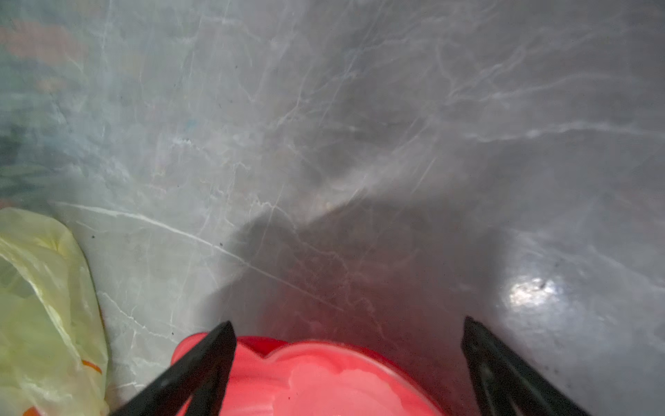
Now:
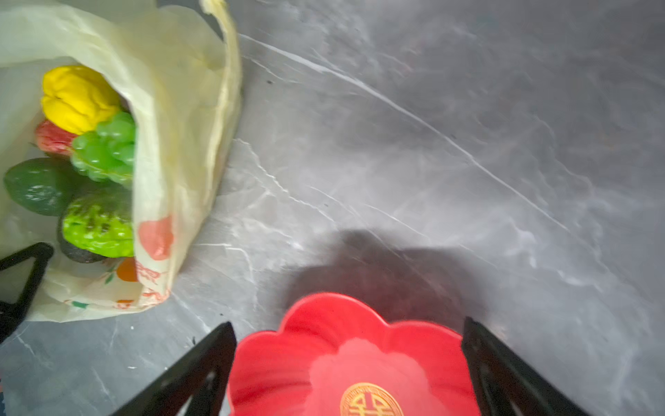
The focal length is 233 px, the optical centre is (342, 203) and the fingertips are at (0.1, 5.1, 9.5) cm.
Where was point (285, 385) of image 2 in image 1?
out of view
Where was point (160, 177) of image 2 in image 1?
out of view
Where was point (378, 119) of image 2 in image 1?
[167, 245]
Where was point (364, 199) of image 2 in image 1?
[191, 320]
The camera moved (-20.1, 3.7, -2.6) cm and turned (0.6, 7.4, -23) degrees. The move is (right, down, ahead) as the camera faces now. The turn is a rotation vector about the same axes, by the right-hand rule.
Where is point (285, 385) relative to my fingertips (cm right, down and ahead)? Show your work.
In image 1: out of view, so can't triangulate
Depth by eye ≈ 22.3 cm
Right of the camera ≈ -5.5 cm
Down from the camera ≈ 16.3 cm
From the fingertips = (right, down, depth) − fingertips = (-5.5, 16.3, 22.3) − (0.1, 5.1, 9.5) = (-5.6, 11.2, 12.8) cm
Would closing now pinch that exact spot? no
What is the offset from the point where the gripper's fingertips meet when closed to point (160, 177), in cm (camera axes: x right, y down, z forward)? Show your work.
In image 1: out of view, so can't triangulate
Depth by eye ≈ 16.3 cm
Right of the camera = (x − centre x) × depth ÷ focal length = (160 − 342) × 16.3 ÷ 233 = -12.7 cm
Down from the camera = (y − centre y) × depth ÷ focal length = (177 − 203) × 16.3 ÷ 233 = -1.8 cm
From the fingertips = (right, down, depth) − fingertips = (-12.7, -1.8, 16.3) − (0.1, 5.1, 9.5) = (-12.8, -6.9, 6.8) cm
Would closing now pinch that exact spot? no
